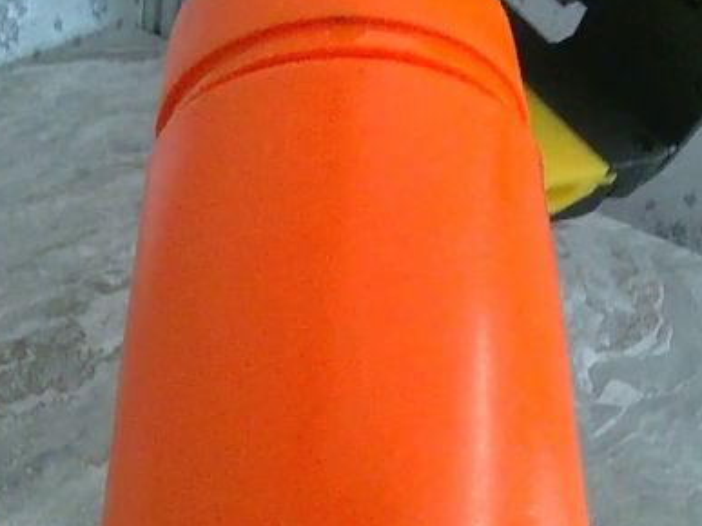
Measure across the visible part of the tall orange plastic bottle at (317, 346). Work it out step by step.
Real size ≈ 4.6 cm
Edge pixels: (126, 346), (565, 346)
Size in pixels = 565 - 126 = 439 px
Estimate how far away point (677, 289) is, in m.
0.533
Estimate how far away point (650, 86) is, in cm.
18.0
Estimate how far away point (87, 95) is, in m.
0.550
